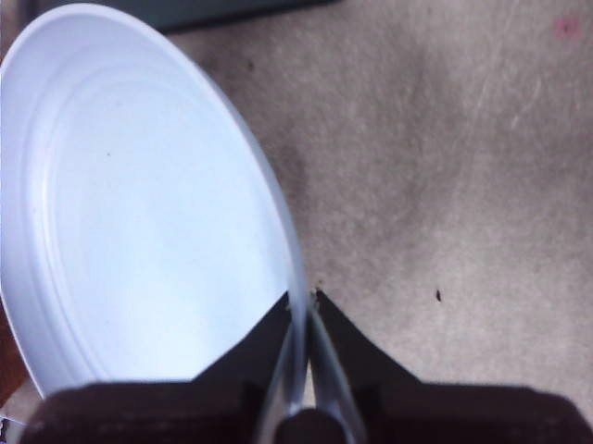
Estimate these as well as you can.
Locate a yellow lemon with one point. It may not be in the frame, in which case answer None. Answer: None
How far away from the viewer does the plate @ <140, 213> sit, in centimeters? Roughly is fine. It may not be in the frame, in which case answer None. Answer: 19 centimeters
I want to know how far the spot at <141, 264> is from the camera. Use centimeters. Roughly is fine. Answer: 20 centimeters
